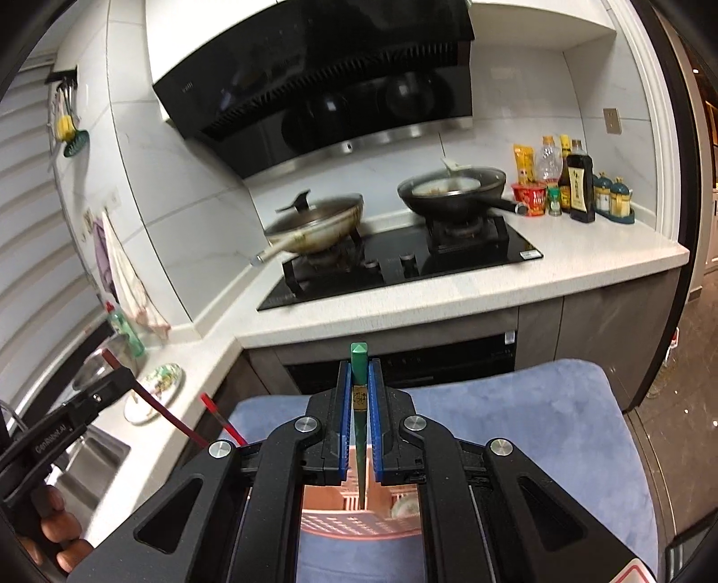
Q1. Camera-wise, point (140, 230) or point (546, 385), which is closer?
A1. point (546, 385)

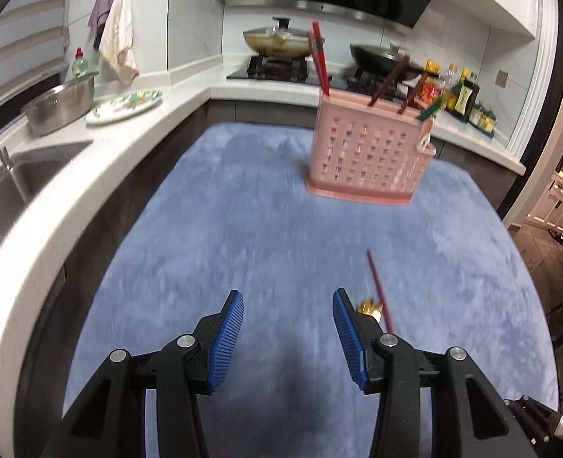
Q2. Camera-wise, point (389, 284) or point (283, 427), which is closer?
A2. point (283, 427)

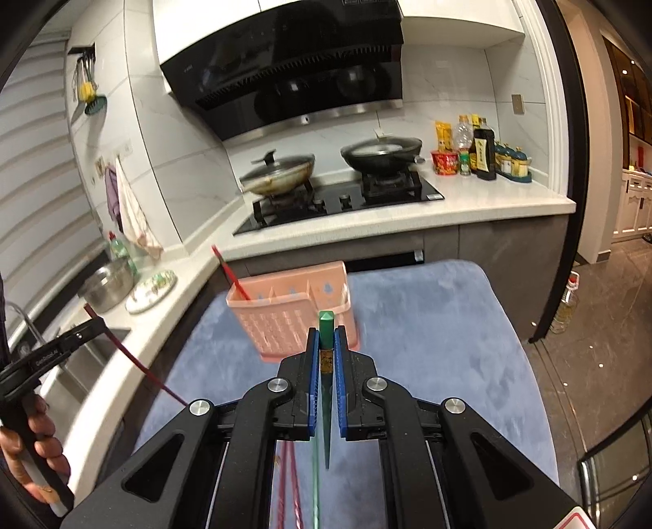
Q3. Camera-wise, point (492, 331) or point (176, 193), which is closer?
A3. point (492, 331)

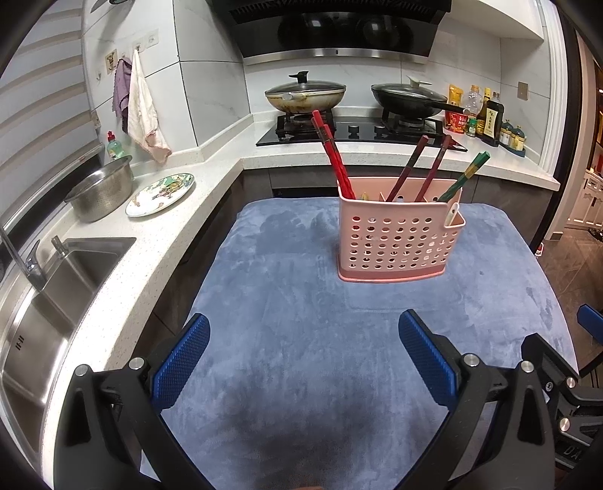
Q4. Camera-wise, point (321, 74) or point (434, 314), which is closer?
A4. point (434, 314)

